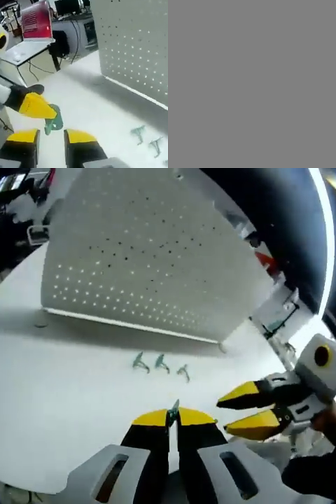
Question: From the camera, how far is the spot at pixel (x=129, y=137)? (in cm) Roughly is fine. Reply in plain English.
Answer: Its depth is about 28 cm.

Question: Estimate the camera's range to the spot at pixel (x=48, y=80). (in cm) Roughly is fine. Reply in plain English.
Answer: That's 55 cm.

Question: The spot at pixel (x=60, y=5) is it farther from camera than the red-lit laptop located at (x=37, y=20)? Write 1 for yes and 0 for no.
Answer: 1

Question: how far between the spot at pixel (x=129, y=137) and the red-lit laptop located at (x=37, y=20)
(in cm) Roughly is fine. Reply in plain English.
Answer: It comes to 74 cm.

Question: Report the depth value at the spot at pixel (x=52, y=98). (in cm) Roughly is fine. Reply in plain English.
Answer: 45 cm.

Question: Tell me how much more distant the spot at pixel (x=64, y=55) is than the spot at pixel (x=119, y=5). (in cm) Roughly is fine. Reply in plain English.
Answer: The spot at pixel (x=64, y=55) is 233 cm farther back.

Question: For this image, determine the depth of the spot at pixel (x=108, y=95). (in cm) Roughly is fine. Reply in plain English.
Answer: About 42 cm from the camera.

